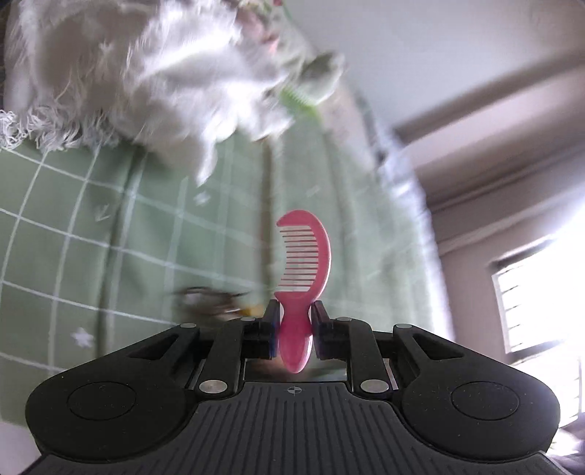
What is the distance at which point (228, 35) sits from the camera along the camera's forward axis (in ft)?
0.859

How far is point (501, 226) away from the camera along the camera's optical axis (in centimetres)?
145.9

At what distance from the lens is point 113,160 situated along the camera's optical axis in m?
0.194

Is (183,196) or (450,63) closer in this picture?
(183,196)

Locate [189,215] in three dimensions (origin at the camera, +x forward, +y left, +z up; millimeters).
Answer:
(247, 100, 25)

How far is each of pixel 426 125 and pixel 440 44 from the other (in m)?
0.512

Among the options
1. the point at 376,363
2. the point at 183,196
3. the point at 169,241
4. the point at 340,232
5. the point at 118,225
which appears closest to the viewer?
the point at 376,363

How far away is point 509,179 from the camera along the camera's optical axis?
4.754ft

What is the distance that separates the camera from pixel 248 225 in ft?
0.999

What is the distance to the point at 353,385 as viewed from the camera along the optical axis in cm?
6.1

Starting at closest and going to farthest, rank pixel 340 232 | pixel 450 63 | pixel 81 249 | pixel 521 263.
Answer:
pixel 81 249 → pixel 340 232 → pixel 450 63 → pixel 521 263

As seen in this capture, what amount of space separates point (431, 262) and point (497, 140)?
3.725 feet

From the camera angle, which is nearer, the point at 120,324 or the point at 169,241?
the point at 120,324

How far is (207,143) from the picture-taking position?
0.600 ft

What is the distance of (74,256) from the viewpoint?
0.152 m

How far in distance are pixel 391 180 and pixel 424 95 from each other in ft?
2.311

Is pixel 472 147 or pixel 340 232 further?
pixel 472 147

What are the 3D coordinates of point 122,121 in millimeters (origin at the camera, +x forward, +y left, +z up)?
(163, 132, 92)

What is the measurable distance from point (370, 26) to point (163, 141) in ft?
3.845

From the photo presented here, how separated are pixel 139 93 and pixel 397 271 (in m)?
0.640

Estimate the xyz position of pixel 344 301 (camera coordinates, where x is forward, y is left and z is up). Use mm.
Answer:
(416, -79, -93)

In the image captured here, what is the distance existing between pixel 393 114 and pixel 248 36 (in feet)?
3.776

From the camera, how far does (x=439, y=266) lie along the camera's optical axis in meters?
1.727
